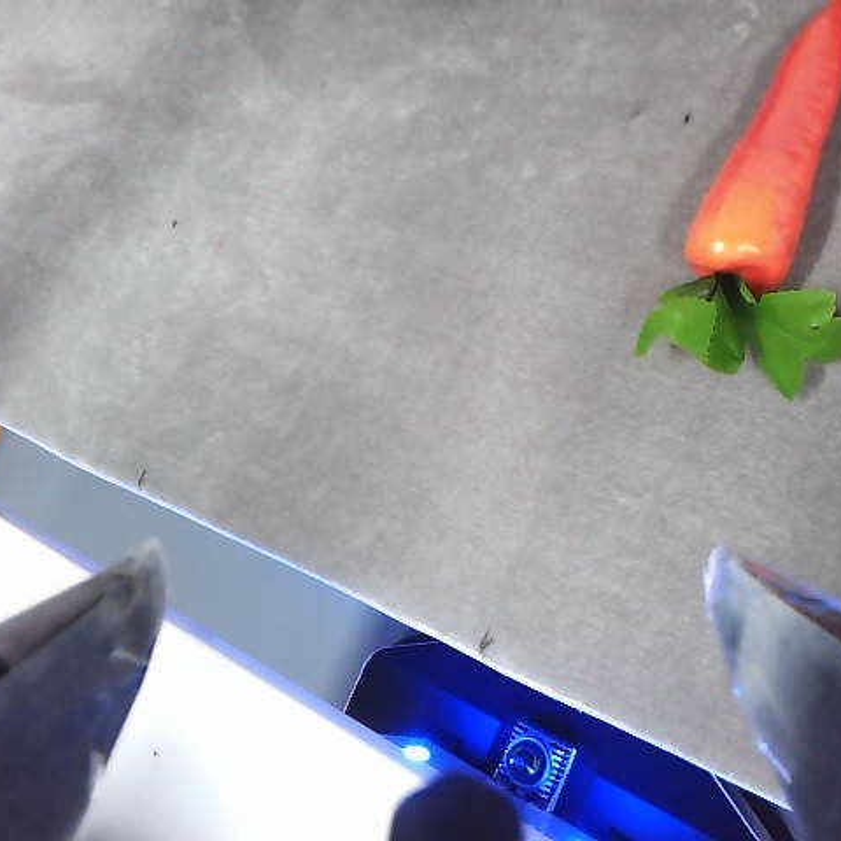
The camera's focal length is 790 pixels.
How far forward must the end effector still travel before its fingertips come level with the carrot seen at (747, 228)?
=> Something like 7.4 in.
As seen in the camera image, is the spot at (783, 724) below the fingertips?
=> Yes.
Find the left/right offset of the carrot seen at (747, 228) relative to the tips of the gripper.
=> 4.5 in to the right to line up with the carrot seen at (747, 228).
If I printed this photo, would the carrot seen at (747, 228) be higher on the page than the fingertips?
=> Yes.
